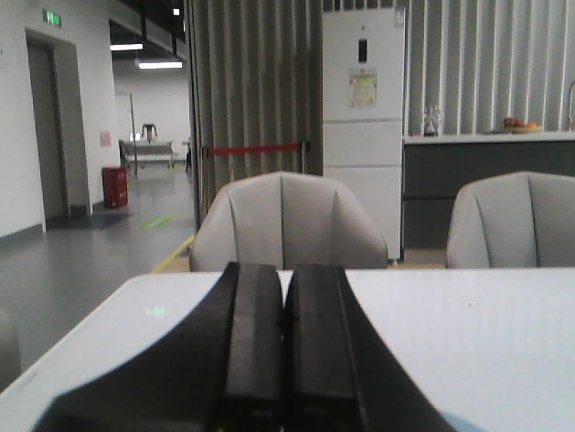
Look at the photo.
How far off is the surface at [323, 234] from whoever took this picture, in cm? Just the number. 117.2
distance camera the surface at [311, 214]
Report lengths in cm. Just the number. 118.7
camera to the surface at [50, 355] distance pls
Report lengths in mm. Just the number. 598
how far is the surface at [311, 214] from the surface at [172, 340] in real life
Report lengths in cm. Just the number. 110.9
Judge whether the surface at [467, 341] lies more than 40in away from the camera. no
